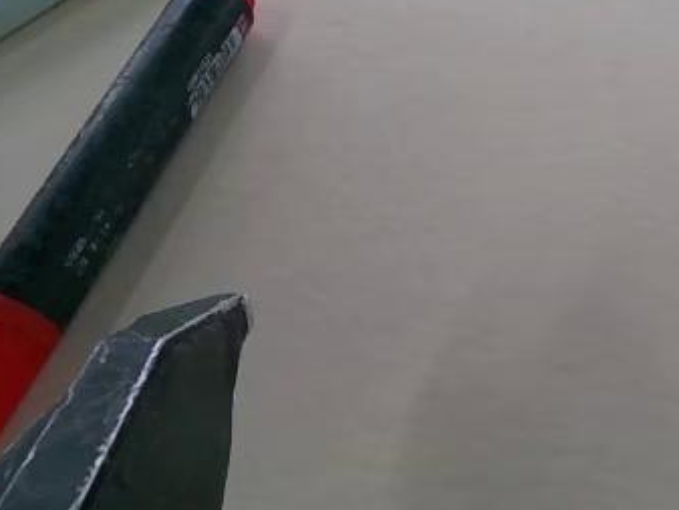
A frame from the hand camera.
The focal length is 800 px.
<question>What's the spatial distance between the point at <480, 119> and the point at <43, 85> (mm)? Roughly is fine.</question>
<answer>103</answer>
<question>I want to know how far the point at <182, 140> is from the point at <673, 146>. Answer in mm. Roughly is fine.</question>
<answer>100</answer>
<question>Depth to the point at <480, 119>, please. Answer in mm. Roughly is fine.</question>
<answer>157</answer>
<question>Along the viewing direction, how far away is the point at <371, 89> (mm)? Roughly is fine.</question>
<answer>167</answer>
